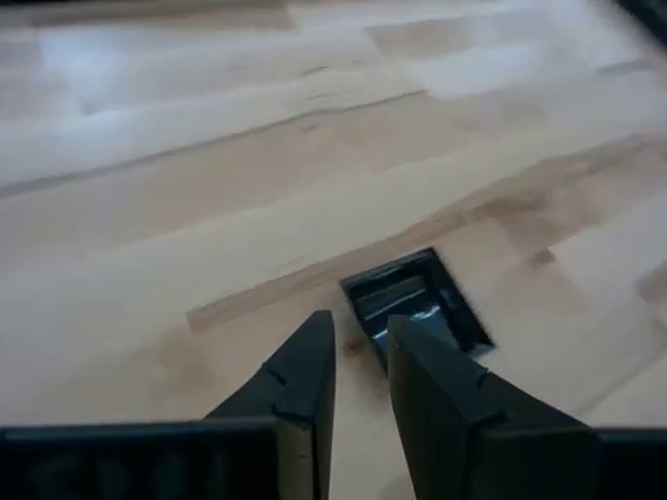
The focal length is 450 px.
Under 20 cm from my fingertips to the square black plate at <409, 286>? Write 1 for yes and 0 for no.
1
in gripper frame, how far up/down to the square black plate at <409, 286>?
down by 4.1 cm
